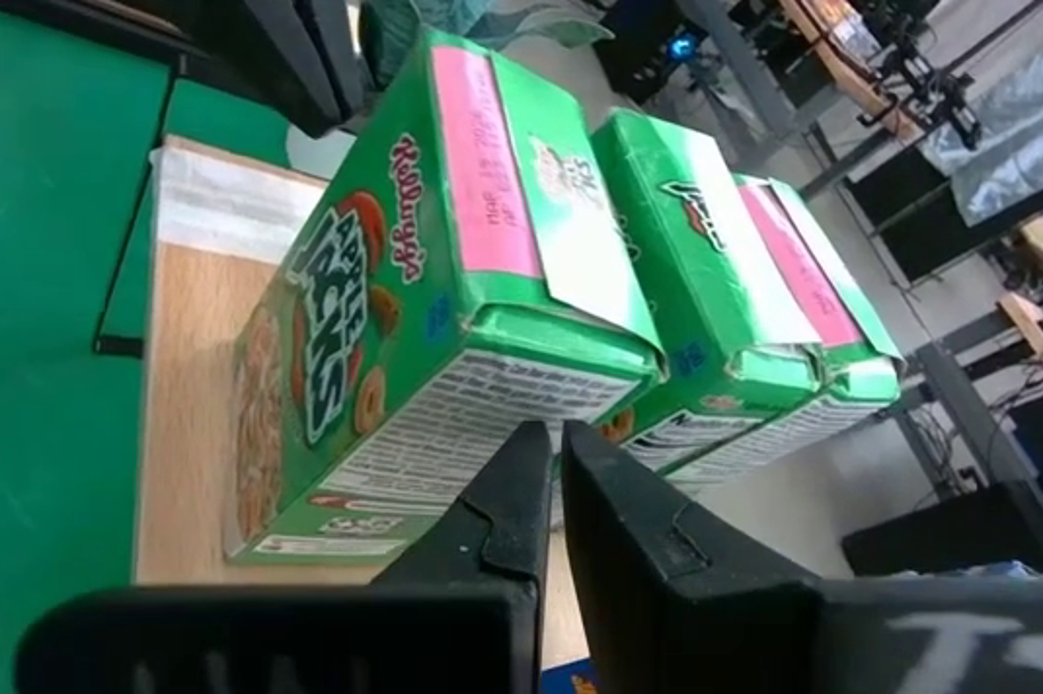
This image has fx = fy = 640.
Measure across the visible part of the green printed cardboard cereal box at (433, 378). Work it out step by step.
Real size: about 12.3 cm
Opposite edges: (323, 560), (585, 131)
Size in pixels = sqrt((585 - 323)^2 + (560 - 131)^2) = 503 px
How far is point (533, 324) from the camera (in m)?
0.10
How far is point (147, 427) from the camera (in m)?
0.17
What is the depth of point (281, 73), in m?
0.13
